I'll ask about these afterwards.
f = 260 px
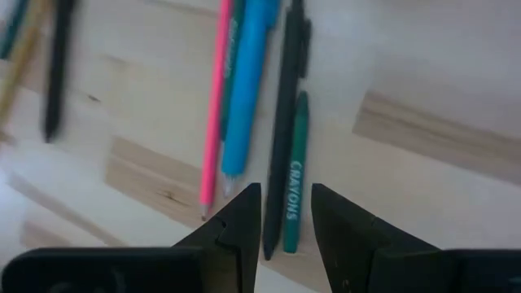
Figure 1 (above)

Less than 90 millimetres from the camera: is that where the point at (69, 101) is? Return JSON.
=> {"result": false}
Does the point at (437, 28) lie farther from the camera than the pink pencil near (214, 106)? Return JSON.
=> {"result": false}
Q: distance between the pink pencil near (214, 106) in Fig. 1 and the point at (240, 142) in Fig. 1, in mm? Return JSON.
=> {"result_mm": 27}
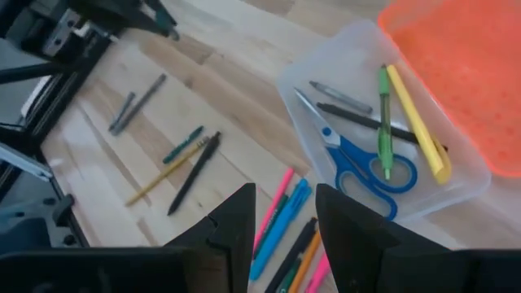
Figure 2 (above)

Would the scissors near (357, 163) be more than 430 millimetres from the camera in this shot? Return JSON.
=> {"result": false}
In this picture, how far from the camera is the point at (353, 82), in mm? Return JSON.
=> {"result_mm": 325}
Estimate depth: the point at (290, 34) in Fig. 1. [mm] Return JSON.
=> {"result_mm": 137}
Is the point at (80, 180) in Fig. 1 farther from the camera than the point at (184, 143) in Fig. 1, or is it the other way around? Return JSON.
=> {"result": "point at (80, 180) in Fig. 1"}
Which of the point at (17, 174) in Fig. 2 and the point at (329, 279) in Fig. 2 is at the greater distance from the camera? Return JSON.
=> {"result": "point at (17, 174) in Fig. 2"}
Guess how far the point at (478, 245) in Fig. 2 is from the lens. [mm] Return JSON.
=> {"result_mm": 239}
